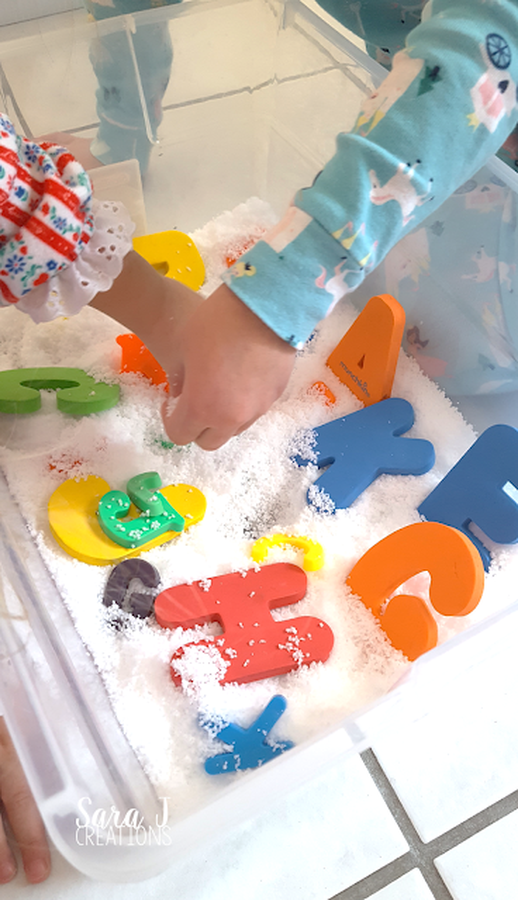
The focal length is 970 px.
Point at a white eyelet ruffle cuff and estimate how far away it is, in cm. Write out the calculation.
Location: (85, 267)
Opposite edges: (38, 321), (128, 214)
Apparent size = sqrt((128 - 38)**2 + (321 - 214)**2) = 140 px
Actual size ~ 6.4 cm
Depth = focal length * actual size / apparent size = 970 * 6.4 / 140 = 44.3 cm
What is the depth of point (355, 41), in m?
0.538
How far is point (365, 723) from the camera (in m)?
0.389
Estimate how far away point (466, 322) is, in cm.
53.7
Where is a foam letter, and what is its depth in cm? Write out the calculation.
Location: (248, 622)
Opposite edges: (155, 603), (332, 639)
Apparent size = sqrt((332 - 155)**2 + (639 - 603)**2) = 181 px
Actual size ~ 8.3 cm
Depth = focal length * actual size / apparent size = 970 * 8.3 / 181 = 44.5 cm
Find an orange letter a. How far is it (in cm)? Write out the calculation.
Location: (370, 350)
Opposite edges: (358, 397), (387, 294)
Apparent size = sqrt((387 - 358)**2 + (397 - 294)**2) = 107 px
Actual size ~ 5.8 cm
Depth = focal length * actual size / apparent size = 970 * 5.8 / 107 = 52.6 cm
